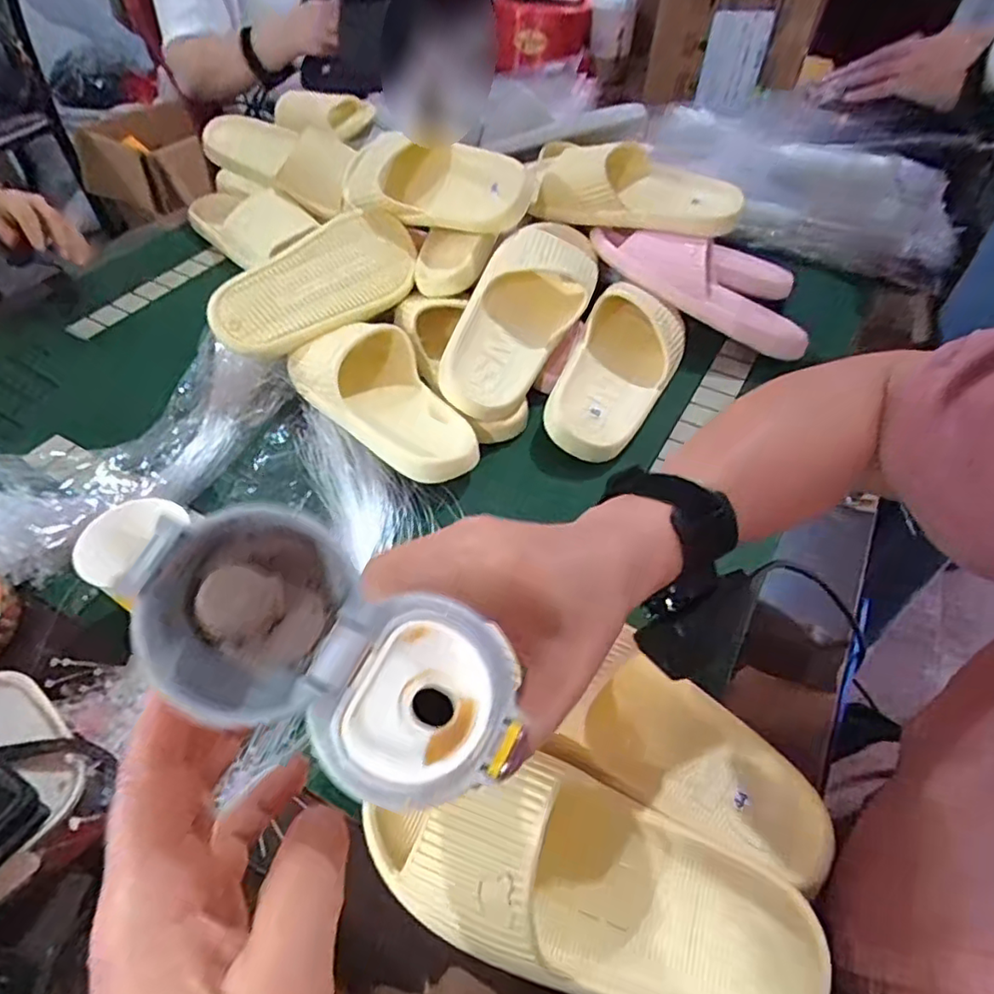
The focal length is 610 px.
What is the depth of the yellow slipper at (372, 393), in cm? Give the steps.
Opposite edges: (334, 330), (443, 483)
True span parallel to the image plane ≈ 17.5 cm
Span in the image = √((443 - 334)² + (483 - 330)²) = 188 px
Distance from the camera = focal length × true span / span in the image = 610 × 17.5 / 188 = 56.8 cm
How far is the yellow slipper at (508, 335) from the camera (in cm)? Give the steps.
Opposite edges: (573, 229), (463, 414)
True span parallel to the image plane ≈ 21.3 cm
Span in the image = √((573 - 463)² + (414 - 229)²) = 215 px
Distance from the camera = focal length × true span / span in the image = 610 × 21.3 / 215 = 60.4 cm
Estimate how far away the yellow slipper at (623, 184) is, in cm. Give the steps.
Opposite edges: (535, 177), (744, 197)
True span parallel to the image plane ≈ 23.0 cm
Span in the image = √((744 - 535)² + (197 - 177)²) = 210 px
Distance from the camera = focal length × true span / span in the image = 610 × 23.0 / 210 = 66.8 cm
